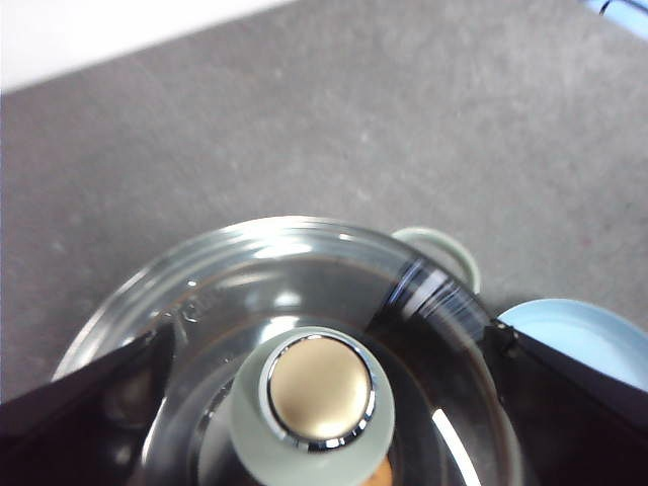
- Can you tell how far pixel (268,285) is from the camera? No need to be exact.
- Estimated at 0.29 m.
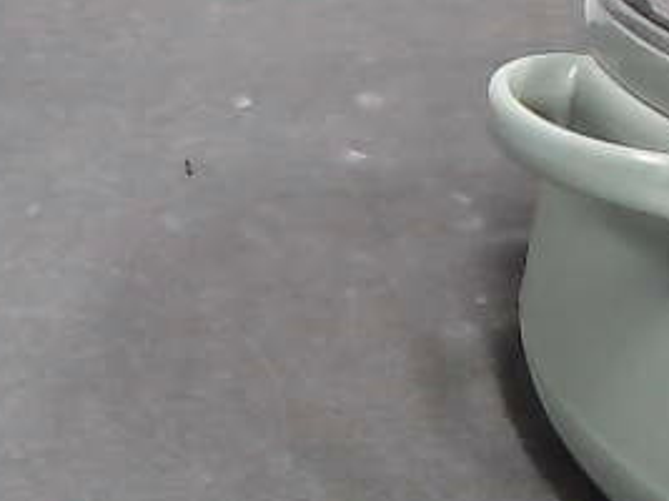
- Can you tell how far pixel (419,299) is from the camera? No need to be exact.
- Estimated at 0.42 m.
